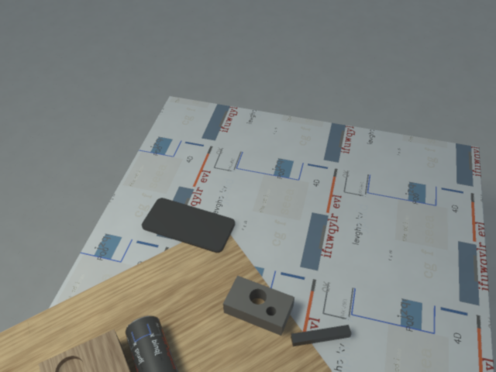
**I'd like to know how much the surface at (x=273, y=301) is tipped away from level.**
0°

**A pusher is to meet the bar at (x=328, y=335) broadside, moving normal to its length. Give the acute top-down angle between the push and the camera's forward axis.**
9°

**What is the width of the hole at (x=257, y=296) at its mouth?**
3 cm

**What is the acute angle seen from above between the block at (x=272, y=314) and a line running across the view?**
23°

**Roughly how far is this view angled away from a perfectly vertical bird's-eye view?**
41°

